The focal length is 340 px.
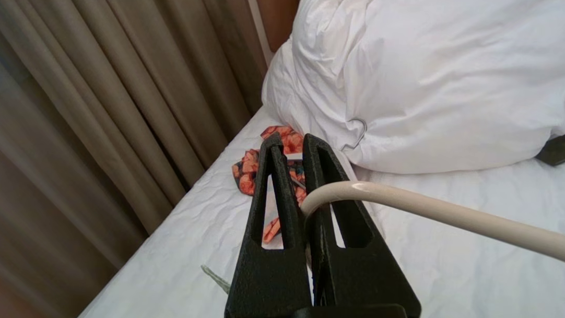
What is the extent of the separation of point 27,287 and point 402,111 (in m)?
1.52

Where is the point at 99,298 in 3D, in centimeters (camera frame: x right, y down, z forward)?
(-48.6, 37.2, 86.0)

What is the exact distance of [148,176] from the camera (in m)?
1.62

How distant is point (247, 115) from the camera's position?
2.07 meters

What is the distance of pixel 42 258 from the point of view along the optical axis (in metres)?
1.32

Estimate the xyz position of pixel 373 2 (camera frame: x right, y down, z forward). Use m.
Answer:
(0.233, -0.404, 0.863)

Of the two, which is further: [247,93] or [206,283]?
[247,93]

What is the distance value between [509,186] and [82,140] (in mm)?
1517

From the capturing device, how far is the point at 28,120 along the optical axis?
126.1 cm

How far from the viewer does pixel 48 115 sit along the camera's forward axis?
1.32 metres

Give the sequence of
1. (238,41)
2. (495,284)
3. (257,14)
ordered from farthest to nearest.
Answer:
(238,41), (257,14), (495,284)

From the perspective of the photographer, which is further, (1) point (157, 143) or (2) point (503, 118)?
(1) point (157, 143)

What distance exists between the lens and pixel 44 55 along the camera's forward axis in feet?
3.93

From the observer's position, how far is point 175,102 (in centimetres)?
171.4

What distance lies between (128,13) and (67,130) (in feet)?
1.98

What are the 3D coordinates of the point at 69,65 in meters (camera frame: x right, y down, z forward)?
(-0.857, -0.377, 1.291)

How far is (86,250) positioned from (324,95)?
4.256 feet

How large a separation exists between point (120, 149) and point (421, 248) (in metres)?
1.32

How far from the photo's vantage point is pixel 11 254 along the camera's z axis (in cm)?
122.7

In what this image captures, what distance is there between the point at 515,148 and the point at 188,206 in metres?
0.88

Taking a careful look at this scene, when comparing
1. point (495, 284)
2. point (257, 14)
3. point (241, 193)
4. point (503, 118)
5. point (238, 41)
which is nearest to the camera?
point (495, 284)

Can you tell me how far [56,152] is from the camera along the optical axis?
135.3 cm

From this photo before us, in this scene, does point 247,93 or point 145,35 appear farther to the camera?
point 247,93
